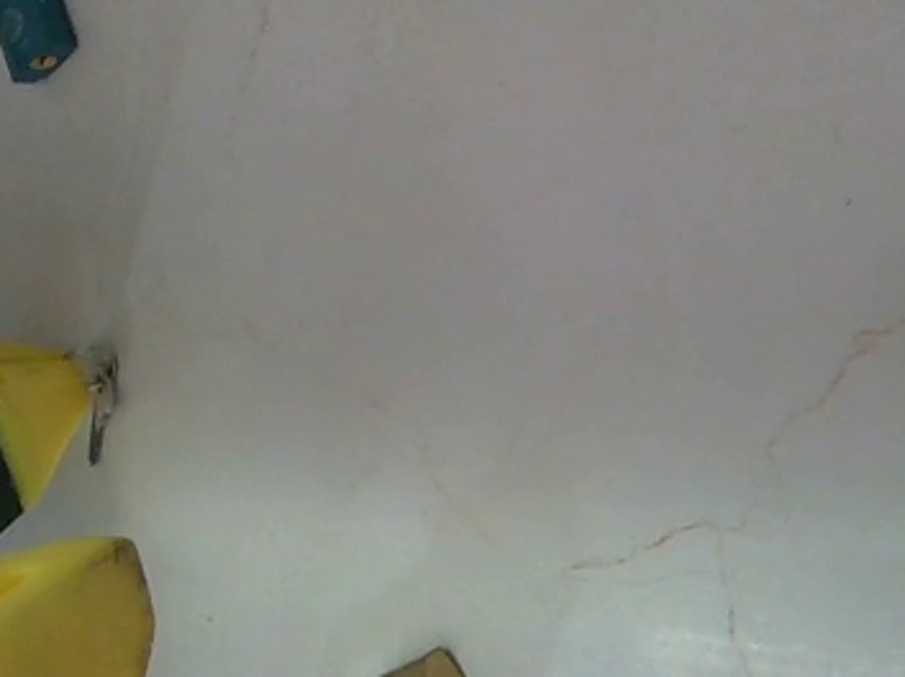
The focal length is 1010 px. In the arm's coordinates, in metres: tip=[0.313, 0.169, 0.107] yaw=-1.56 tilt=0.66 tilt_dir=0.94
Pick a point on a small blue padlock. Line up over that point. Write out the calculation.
Small blue padlock: at (34, 26)
Spot straight below the gripper: (886, 385)
Gap right in the image ≈ -0.242 m
Gap up in the image ≈ 0.073 m
Image right, in the arm's axes = (cos(yaw), sin(yaw)) = (cos(-1.56), sin(-1.56)) = (0.011, -1.000)
Image up, in the arm's axes = (-sin(yaw), cos(yaw)) = (1.000, 0.011)
Move = gap right · image right + gap up · image up = -0.242 · (0.011, -1.000) + 0.073 · (1.000, 0.011) = (0.070, 0.243) m
Target = tip + move = (0.313, 0.169) + (0.070, 0.243) = (0.383, 0.412) m
Distance to move = √(0.070² + 0.243²) = 0.253 m
Lined up before moving (within 0.02 m)? 0.253 ≥ 0.02, so no
